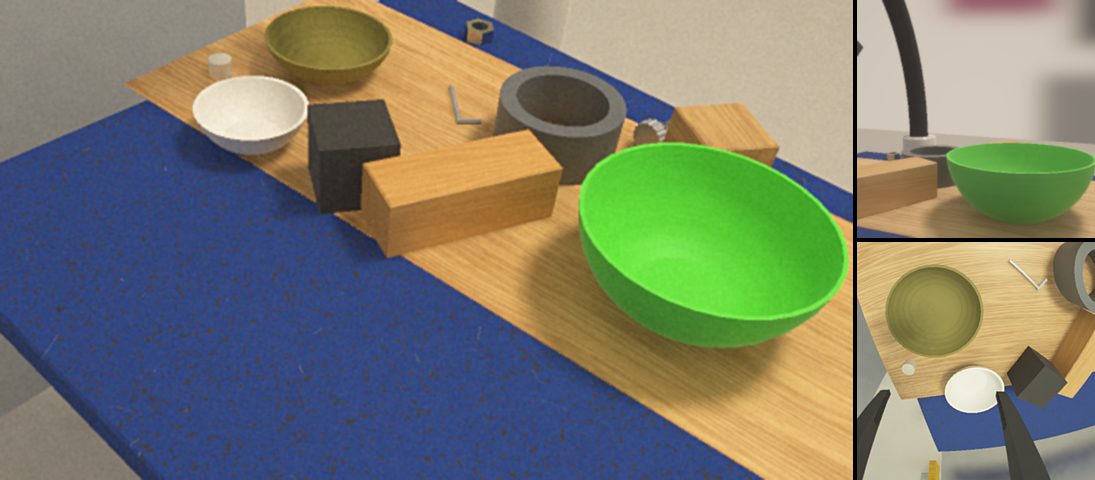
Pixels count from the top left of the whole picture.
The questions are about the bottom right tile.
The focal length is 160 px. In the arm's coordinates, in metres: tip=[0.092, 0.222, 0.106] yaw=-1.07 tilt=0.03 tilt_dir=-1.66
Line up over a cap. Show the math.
Cap: at (909, 367)
Going straight down, the gripper lands at: (948, 324)
Error right in the picture ≈ -0.059 m
Error up in the picture ≈ -0.059 m
Picture right, in the arm's axes = (cos(yaw), sin(yaw)) = (cos(-1.07), sin(-1.07)) = (0.480, -0.877)
Picture up, in the arm's axes = (-sin(yaw), cos(yaw)) = (0.877, 0.480)
Move = error right × picture right + error up × picture up = -0.059 × (0.480, -0.877) + (-0.059) × (0.877, 0.480) = (-0.080, 0.023) m
Target = tip + move = (0.092, 0.222) + (-0.080, 0.023) = (0.012, 0.245) m
Length of the move = √((-0.080)² + 0.023²) = 0.083 m
Lined up before moving (within 0.02 m)? 0.083 ≥ 0.02, so no
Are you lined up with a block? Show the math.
Block: at (1035, 378)
Going straight down, the gripper lands at: (948, 324)
Error right in the picture ≈ 0.113 m
Error up in the picture ≈ -0.048 m
Picture right, in the arm's axes = (cos(yaw), sin(yaw)) = (cos(-1.07), sin(-1.07)) = (0.480, -0.877)
Picture up, in the arm's axes = (-sin(yaw), cos(yaw)) = (0.877, 0.480)
Move = error right × picture right + error up × picture up = 0.113 × (0.480, -0.877) + (-0.048) × (0.877, 0.480) = (0.012, -0.122) m
Target = tip + move = (0.092, 0.222) + (0.012, -0.122) = (0.104, 0.100) m
Length of the move = √(0.012² + (-0.122)²) = 0.123 m
Lined up (within 0.02 m)? 0.123 ≥ 0.02, so no
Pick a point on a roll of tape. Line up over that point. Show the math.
Roll of tape: at (1073, 274)
Going straight down, the gripper lands at: (948, 324)
Error right in the picture ≈ 0.142 m
Error up in the picture ≈ 0.089 m
Picture right, in the arm's axes = (cos(yaw), sin(yaw)) = (cos(-1.07), sin(-1.07)) = (0.480, -0.877)
Picture up, in the arm's axes = (-sin(yaw), cos(yaw)) = (0.877, 0.480)
Move = error right × picture right + error up × picture up = 0.142 × (0.480, -0.877) + 0.089 × (0.877, 0.480) = (0.146, -0.082) m
Target = tip + move = (0.092, 0.222) + (0.146, -0.082) = (0.238, 0.140) m
Length of the move = √(0.146² + (-0.082)²) = 0.167 m
Lined up before moving (within 0.02 m)? 0.167 ≥ 0.02, so no
